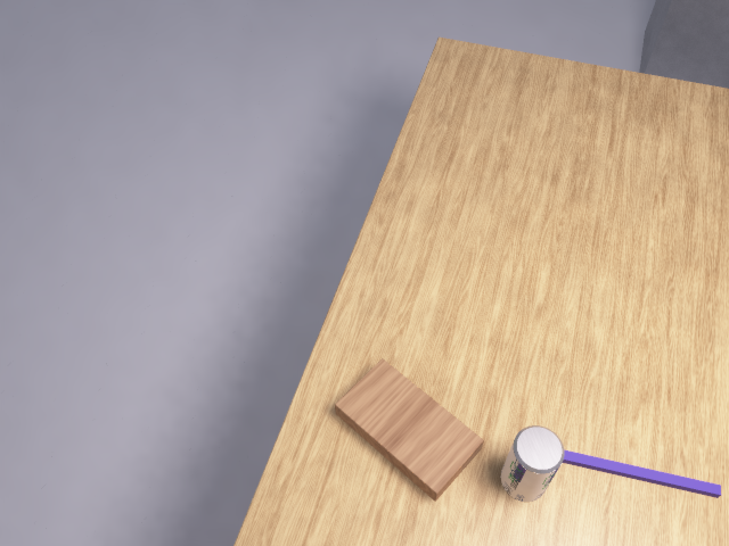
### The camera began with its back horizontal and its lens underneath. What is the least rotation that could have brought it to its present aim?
about 36 degrees

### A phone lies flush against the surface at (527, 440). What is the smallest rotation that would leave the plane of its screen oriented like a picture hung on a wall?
about 90 degrees

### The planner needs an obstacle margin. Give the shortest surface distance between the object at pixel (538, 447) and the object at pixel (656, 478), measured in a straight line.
about 0.6 cm

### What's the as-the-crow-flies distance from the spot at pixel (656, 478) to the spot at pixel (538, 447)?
about 21.7 cm

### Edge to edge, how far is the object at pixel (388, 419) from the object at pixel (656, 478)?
about 6.0 cm

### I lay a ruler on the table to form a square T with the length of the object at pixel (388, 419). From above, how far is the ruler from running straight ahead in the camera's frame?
about 43 degrees

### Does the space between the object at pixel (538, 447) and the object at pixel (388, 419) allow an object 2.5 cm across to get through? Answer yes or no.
yes

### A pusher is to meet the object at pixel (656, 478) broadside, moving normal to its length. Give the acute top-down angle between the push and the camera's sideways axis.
about 75 degrees

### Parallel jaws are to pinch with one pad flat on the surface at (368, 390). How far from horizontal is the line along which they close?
about 90 degrees

